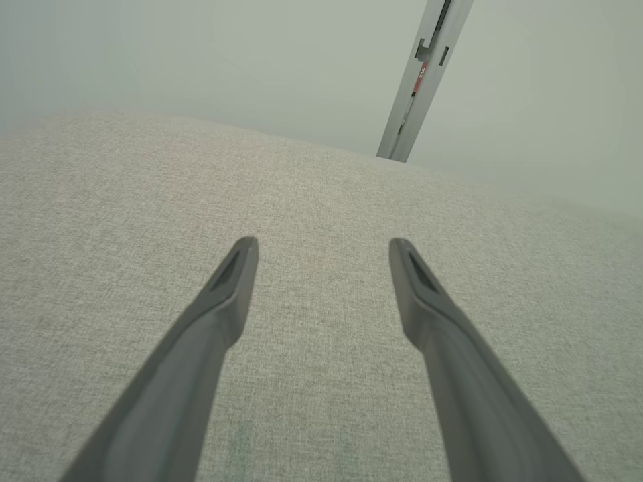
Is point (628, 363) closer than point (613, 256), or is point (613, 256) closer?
point (628, 363)

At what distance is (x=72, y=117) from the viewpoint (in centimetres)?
36.8

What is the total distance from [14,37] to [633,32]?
1.232m

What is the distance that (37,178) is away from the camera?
260mm

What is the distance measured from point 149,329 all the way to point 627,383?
322mm

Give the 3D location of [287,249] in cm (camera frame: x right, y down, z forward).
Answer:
(-2.6, 0.6, 25.3)

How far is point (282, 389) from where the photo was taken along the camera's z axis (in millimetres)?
176

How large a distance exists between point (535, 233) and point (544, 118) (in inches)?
20.26

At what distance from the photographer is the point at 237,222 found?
0.264 m

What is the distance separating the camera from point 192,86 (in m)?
0.658

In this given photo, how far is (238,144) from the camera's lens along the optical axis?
0.382m

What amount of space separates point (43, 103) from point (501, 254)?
90.9 centimetres

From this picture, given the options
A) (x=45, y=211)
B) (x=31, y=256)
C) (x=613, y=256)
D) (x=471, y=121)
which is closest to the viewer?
(x=31, y=256)

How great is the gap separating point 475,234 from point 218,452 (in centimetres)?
28.8

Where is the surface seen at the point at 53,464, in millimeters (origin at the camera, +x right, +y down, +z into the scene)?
(-114, 96, 132)

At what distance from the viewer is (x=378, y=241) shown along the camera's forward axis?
0.285 m

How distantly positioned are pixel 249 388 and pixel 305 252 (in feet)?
0.365

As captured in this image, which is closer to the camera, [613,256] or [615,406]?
[615,406]

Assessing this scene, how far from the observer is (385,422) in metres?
0.176

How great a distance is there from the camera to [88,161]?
11.49 inches

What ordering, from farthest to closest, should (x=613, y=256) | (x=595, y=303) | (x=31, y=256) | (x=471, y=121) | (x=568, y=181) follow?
1. (x=568, y=181)
2. (x=471, y=121)
3. (x=613, y=256)
4. (x=595, y=303)
5. (x=31, y=256)

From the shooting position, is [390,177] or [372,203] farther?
[390,177]

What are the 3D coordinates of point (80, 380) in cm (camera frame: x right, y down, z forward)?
(-11.9, 6.9, 15.6)
